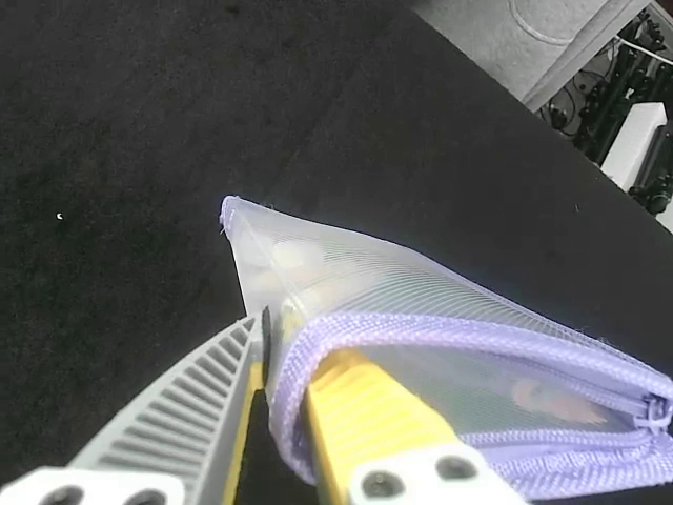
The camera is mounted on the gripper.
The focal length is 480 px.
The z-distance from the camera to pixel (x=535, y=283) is 34 centimetres.
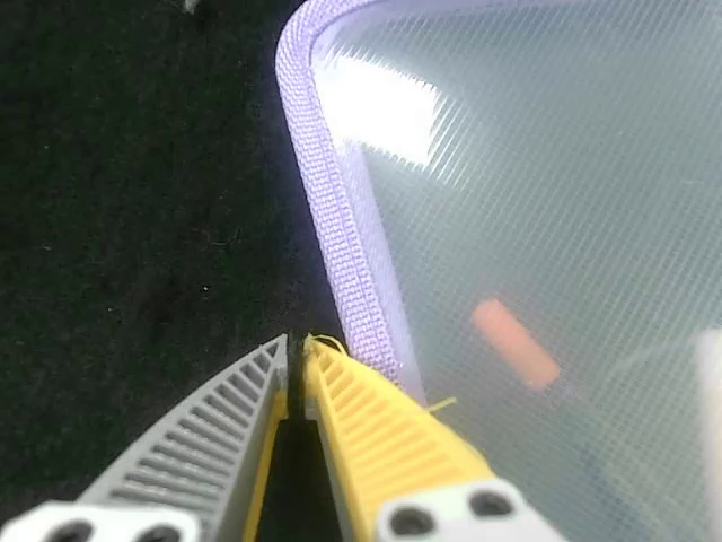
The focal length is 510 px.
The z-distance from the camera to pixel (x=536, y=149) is 16 centimetres.
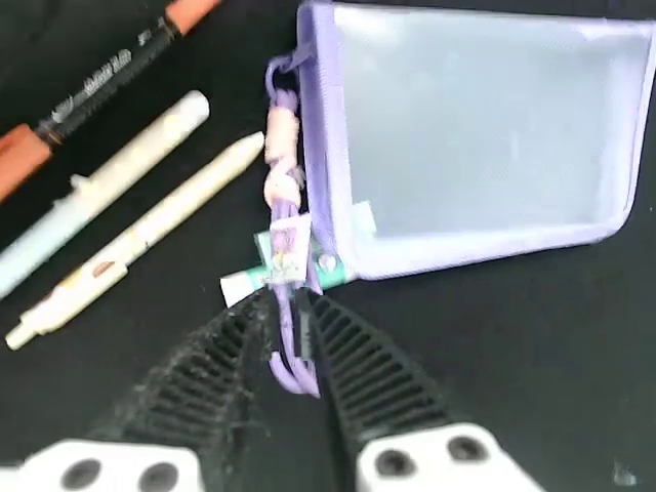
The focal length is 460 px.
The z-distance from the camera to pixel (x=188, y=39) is 22 centimetres.
